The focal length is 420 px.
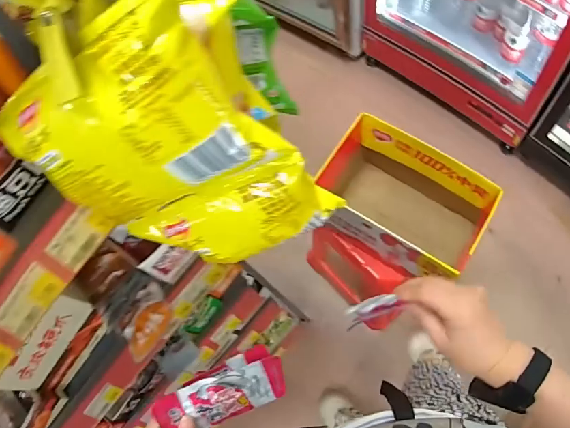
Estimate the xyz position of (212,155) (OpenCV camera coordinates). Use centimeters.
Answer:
(-3.4, -2.7, 19.4)

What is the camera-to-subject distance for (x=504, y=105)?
1.213 metres

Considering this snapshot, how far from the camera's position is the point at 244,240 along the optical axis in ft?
0.923

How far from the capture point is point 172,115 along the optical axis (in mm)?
171

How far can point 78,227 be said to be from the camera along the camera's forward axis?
26.3 centimetres

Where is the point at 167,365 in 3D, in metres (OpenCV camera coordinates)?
(-0.191, 0.241, 0.620)

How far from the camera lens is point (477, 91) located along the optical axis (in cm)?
126.7

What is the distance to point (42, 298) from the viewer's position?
258 millimetres

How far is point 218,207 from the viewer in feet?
0.851

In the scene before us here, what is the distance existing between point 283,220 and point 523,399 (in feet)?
0.917

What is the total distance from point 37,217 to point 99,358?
280 mm

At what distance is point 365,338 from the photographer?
1323 mm

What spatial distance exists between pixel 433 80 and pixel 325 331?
94.1 cm

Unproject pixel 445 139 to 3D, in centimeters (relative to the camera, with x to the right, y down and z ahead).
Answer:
(62.4, -29.1, 153.4)

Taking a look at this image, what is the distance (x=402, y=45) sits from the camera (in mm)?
1396
